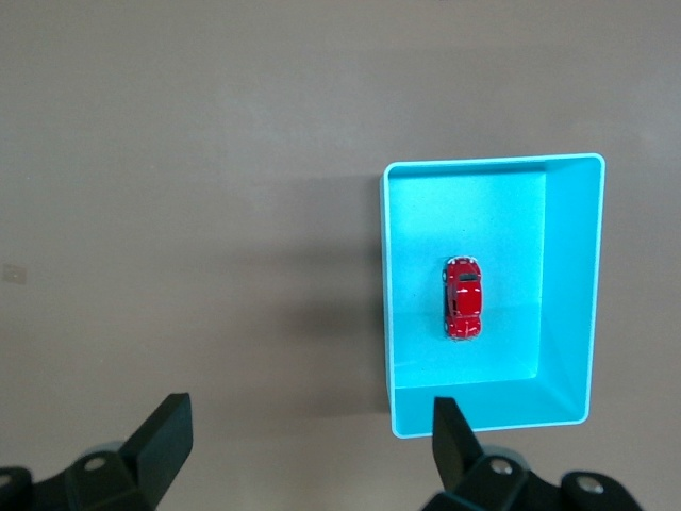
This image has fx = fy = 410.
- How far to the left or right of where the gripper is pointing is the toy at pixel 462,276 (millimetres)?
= right: 165
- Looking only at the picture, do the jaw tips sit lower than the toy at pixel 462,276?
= yes
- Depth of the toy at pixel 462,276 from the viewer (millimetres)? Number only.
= 521
